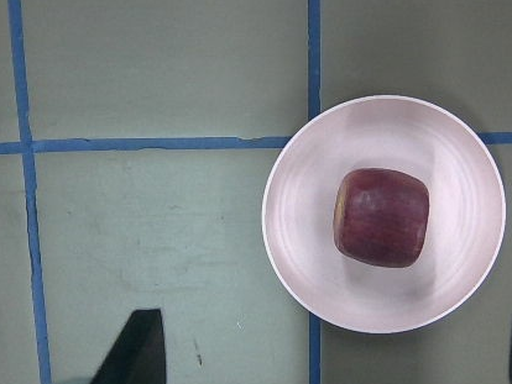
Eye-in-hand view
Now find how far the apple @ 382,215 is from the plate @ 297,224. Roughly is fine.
~10 centimetres

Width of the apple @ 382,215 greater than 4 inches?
no

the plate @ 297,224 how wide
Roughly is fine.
~20 centimetres

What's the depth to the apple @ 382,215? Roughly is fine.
~41 centimetres

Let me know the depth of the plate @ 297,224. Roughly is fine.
~49 centimetres

